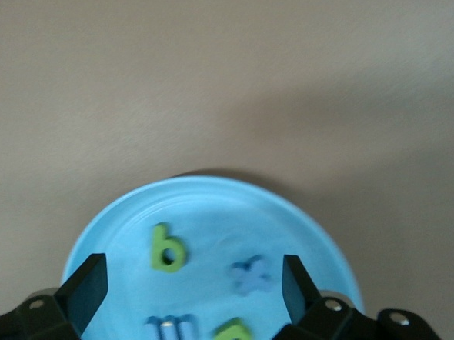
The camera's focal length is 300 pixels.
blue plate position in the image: (211, 209)
